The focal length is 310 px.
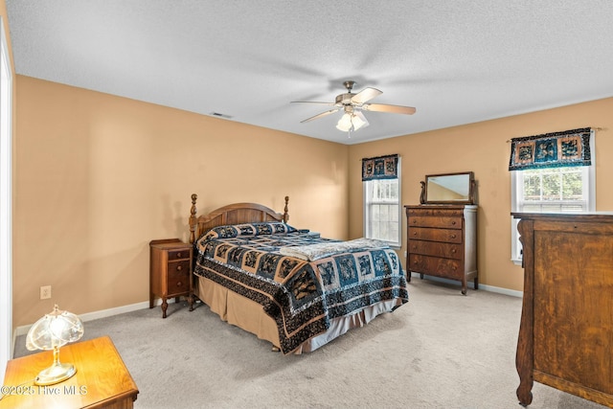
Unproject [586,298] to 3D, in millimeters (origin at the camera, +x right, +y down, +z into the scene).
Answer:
(1490, 499, 1629)

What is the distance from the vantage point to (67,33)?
2.24 metres

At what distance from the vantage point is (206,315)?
3463 mm

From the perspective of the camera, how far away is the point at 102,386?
1165 millimetres

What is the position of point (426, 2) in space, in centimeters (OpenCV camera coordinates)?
(74, -124, 188)

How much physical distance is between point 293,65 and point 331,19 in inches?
29.3

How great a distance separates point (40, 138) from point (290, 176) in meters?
3.34

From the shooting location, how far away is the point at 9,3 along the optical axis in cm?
190

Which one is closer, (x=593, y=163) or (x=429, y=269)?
(x=593, y=163)

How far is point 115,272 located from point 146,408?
207 centimetres

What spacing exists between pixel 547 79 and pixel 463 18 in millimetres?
1625

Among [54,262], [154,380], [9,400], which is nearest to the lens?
[9,400]

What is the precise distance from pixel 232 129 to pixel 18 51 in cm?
245

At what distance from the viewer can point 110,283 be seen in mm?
3488

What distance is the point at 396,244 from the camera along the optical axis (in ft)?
18.5

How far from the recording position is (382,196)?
234 inches

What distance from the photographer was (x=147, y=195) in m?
3.77

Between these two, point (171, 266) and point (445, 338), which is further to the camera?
point (171, 266)

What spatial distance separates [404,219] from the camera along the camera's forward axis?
5484mm

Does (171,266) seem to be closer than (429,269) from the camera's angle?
Yes

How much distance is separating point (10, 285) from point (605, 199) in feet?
19.2

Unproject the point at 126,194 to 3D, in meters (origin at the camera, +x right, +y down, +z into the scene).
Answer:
(-2.12, -0.11, 3.61)

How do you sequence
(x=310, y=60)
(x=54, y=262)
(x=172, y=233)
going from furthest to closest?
(x=172, y=233)
(x=54, y=262)
(x=310, y=60)
